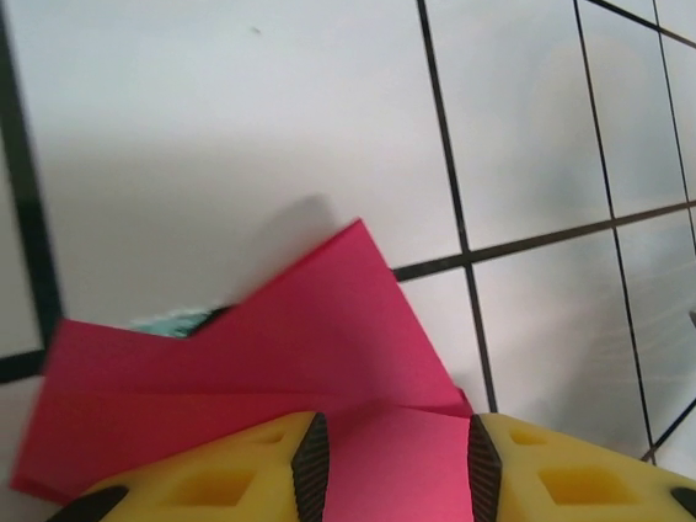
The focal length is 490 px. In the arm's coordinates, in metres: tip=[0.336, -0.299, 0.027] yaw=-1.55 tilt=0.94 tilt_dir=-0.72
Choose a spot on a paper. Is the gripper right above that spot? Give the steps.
Paper: at (308, 329)
Going straight down, the gripper lands at: (344, 424)
Gap right in the picture ~ -0.010 m
Gap up in the picture ~ 0.020 m
Picture right, in the arm's axes = (cos(yaw), sin(yaw)) = (cos(-1.55), sin(-1.55)) = (0.021, -1.000)
Picture up, in the arm's axes = (-sin(yaw), cos(yaw)) = (1.000, 0.021)
Move = gap right * picture right + gap up * picture up = -0.010 * (0.021, -1.000) + 0.020 * (1.000, 0.021) = (0.020, 0.010) m
Goal = tip + move = (0.336, -0.299) + (0.020, 0.010) = (0.356, -0.289) m
Distance to move = sqrt(0.020**2 + 0.010**2) = 0.022 m
Lined up (within 0.02 m)? 0.022 >= 0.02, so no
